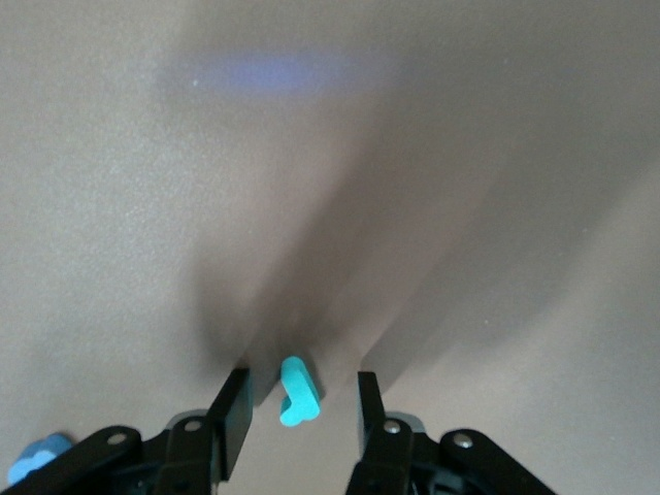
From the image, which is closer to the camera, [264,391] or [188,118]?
[188,118]

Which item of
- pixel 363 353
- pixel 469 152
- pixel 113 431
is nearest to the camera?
pixel 113 431

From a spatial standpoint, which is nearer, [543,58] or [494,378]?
[543,58]

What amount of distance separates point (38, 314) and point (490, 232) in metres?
0.163

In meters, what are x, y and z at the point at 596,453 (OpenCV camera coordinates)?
(0.125, 0.097, 0.187)

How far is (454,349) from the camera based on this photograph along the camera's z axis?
159 millimetres

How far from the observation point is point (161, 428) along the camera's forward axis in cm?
16.0

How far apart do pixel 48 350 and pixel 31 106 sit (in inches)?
3.32

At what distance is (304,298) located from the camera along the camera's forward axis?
0.478 feet

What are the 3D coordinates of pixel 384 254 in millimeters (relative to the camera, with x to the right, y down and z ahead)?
(18, 2, 143)

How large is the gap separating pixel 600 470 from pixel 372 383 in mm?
137

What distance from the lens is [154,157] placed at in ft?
0.409

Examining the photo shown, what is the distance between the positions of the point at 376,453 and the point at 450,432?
0.024 metres

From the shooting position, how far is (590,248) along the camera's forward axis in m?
0.150

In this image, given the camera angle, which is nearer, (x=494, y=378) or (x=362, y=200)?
(x=362, y=200)

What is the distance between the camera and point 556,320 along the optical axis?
0.159 m

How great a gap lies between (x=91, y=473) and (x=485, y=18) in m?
0.164

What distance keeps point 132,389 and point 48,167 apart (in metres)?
0.085

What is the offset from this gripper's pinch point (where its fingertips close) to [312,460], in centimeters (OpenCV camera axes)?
(0.2, 3.2, 0.9)

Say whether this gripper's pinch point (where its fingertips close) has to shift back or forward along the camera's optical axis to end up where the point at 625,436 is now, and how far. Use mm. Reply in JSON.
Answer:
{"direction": "forward", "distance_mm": 21}

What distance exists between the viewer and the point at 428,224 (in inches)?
5.53

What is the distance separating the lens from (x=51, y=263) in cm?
13.3

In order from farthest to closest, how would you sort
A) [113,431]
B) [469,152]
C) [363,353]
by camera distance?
[363,353] > [469,152] > [113,431]

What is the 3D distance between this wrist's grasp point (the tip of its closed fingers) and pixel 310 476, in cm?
4.3

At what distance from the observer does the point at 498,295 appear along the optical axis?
15.3 centimetres

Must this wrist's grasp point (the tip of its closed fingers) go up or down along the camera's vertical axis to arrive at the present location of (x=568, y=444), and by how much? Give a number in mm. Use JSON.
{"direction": "down", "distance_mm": 31}

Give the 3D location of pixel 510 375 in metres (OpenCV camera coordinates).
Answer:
(0.075, 0.053, 0.167)
